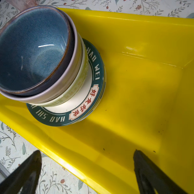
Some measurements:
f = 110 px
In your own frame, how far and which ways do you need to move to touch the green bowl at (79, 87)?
0.014 m to the left, 0.013 m up and 0.112 m forward.
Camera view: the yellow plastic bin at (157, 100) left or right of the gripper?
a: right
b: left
a
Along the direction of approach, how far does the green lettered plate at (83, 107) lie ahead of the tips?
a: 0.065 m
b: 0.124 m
b
